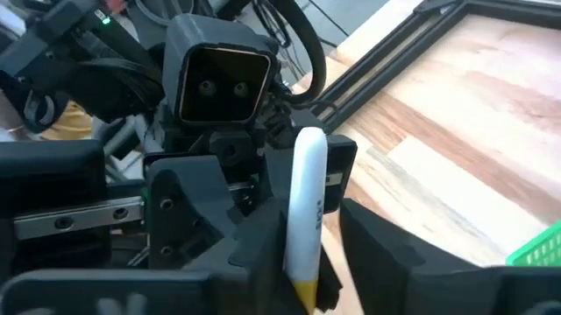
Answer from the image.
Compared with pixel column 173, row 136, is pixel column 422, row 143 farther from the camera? Yep.
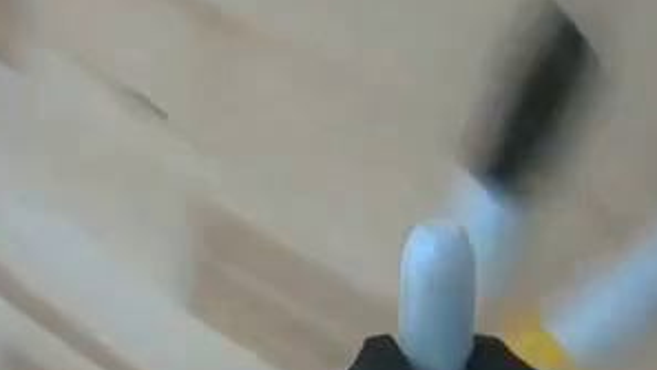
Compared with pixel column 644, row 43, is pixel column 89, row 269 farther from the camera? Yep.
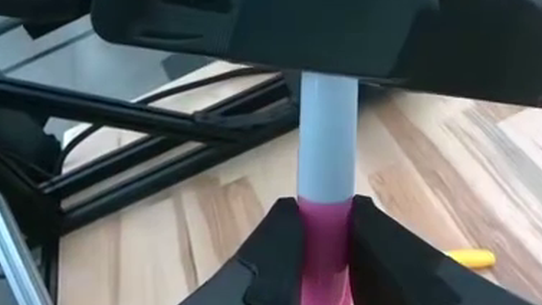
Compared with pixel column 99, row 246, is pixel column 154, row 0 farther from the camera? Nope.
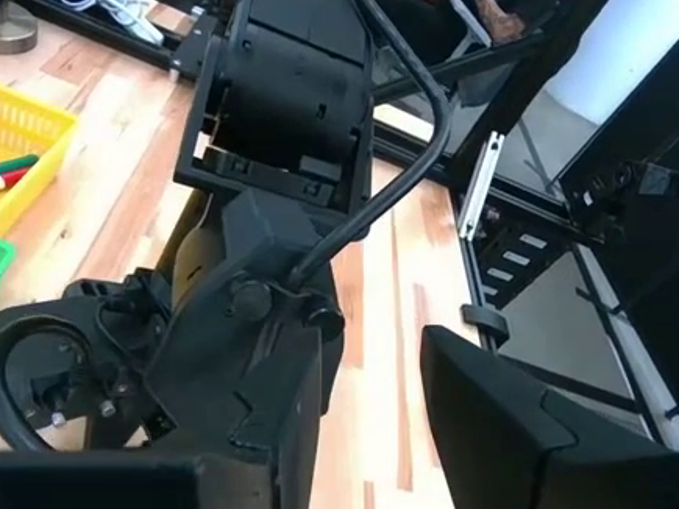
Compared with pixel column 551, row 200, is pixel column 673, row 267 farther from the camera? Yep.
